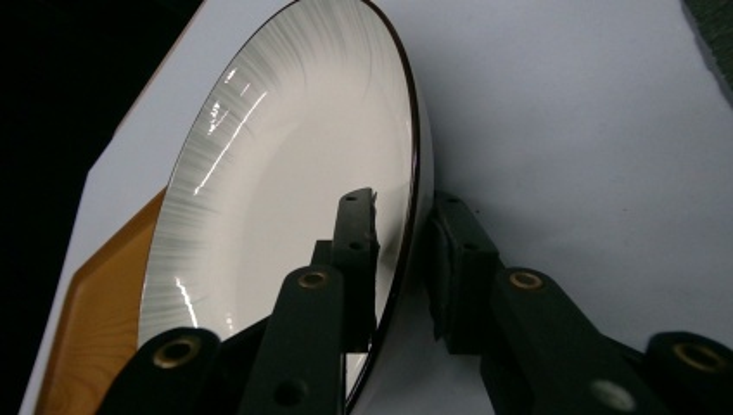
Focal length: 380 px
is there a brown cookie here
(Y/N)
N
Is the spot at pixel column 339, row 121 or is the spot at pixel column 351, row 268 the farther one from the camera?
the spot at pixel column 339, row 121
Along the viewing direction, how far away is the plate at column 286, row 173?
194 mm
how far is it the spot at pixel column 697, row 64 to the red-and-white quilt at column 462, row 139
I can't see the red-and-white quilt here.
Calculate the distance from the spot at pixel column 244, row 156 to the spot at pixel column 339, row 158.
72 mm
